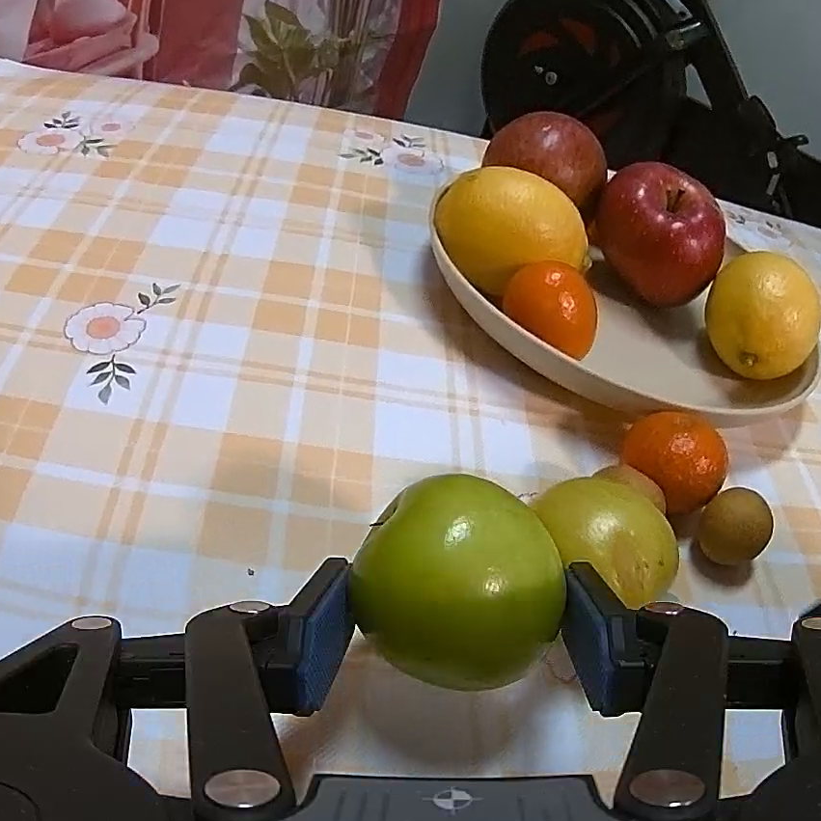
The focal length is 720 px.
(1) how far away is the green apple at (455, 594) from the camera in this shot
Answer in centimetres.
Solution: around 12.5 centimetres
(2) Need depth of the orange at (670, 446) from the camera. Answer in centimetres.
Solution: around 23.1 centimetres
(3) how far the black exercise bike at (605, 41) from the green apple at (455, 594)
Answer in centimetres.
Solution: around 135.4 centimetres
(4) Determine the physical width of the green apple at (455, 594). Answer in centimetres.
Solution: around 4.1 centimetres
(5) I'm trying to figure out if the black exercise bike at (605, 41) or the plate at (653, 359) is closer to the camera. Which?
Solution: the plate
